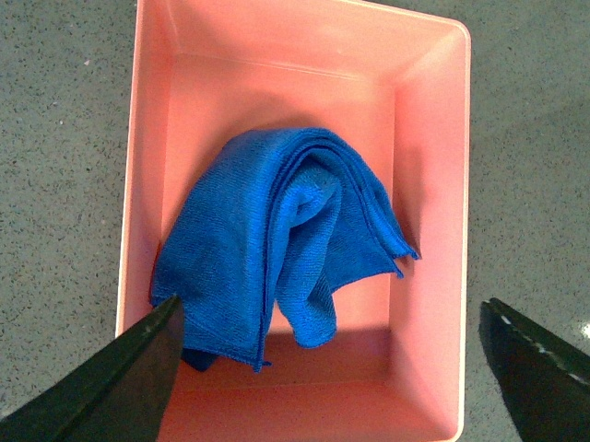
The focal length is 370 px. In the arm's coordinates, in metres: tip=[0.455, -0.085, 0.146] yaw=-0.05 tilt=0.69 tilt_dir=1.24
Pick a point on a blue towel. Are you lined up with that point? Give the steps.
Blue towel: pixel (277, 239)
Where the gripper would land, going straight down: (248, 285)
Gap right in the picture ~ 0.018 m
Gap up in the picture ~ 0.034 m
Picture right, in the arm's axes = (cos(yaw), sin(yaw)) = (cos(-0.05), sin(-0.05)) = (0.999, -0.050)
Picture up, in the arm's axes = (-sin(yaw), cos(yaw)) = (0.050, 0.999)
Move = gap right * picture right + gap up * picture up = 0.018 * (0.999, -0.050) + 0.034 * (0.050, 0.999) = (0.020, 0.033) m
Target = tip + move = (0.455, -0.085) + (0.020, 0.033) = (0.475, -0.052) m
Length of the move = sqrt(0.020**2 + 0.033**2) = 0.039 m
Lined up (within 0.02 m)? 0.039 >= 0.02, so no
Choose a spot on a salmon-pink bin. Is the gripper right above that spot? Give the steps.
Salmon-pink bin: pixel (433, 230)
Where the gripper would land, going straight down: (248, 285)
Gap right in the picture ~ 0.156 m
Gap up in the picture ~ 0.049 m
Picture right, in the arm's axes = (cos(yaw), sin(yaw)) = (cos(-0.05), sin(-0.05)) = (0.999, -0.050)
Picture up, in the arm's axes = (-sin(yaw), cos(yaw)) = (0.050, 0.999)
Move = gap right * picture right + gap up * picture up = 0.156 * (0.999, -0.050) + 0.049 * (0.050, 0.999) = (0.158, 0.041) m
Target = tip + move = (0.455, -0.085) + (0.158, 0.041) = (0.613, -0.044) m
Length of the move = sqrt(0.158**2 + 0.041**2) = 0.163 m
Lined up (within 0.02 m)? 0.163 >= 0.02, so no
